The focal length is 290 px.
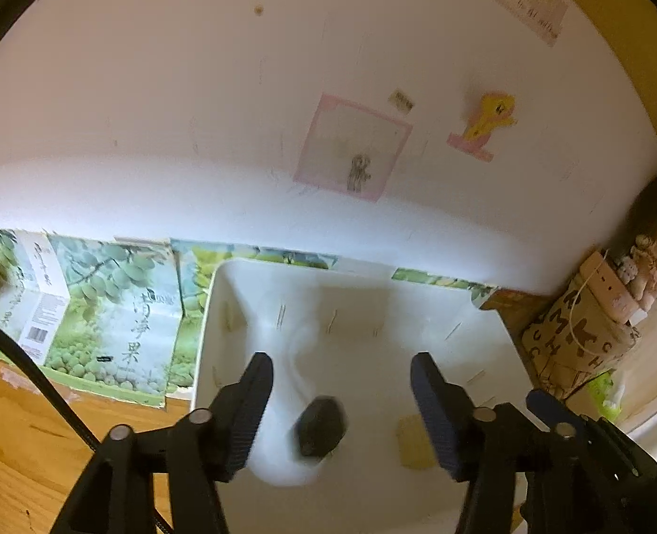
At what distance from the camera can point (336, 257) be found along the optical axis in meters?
0.260

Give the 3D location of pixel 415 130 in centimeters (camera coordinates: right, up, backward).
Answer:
(6.2, 10.0, -18.9)

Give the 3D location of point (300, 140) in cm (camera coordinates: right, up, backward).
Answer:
(-1.9, 8.7, -18.6)

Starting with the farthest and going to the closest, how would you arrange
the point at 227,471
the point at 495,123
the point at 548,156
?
the point at 548,156 → the point at 495,123 → the point at 227,471

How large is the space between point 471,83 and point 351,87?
89mm

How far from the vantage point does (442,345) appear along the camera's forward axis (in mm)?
348

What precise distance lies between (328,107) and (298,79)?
2.8 cm

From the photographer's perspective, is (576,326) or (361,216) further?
(576,326)

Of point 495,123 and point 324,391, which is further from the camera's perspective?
point 324,391

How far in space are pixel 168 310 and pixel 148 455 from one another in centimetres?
24.0

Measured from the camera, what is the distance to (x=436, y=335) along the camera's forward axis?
35.1 cm

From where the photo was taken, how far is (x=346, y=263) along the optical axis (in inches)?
10.51

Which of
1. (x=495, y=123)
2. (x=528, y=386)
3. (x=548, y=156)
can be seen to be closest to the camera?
(x=495, y=123)

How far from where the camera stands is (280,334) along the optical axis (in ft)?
0.977

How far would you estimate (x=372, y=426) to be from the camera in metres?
0.247

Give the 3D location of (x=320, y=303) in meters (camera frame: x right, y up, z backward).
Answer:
(-0.008, -0.037, -0.291)

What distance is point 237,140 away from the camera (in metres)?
0.179

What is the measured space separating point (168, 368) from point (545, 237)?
17.03 inches

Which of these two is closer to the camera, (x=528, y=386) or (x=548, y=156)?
(x=548, y=156)

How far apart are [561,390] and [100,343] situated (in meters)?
0.613

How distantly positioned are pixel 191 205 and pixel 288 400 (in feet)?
0.621

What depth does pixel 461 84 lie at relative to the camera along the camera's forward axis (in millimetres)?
164

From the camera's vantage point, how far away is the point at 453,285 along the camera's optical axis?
30.4 centimetres
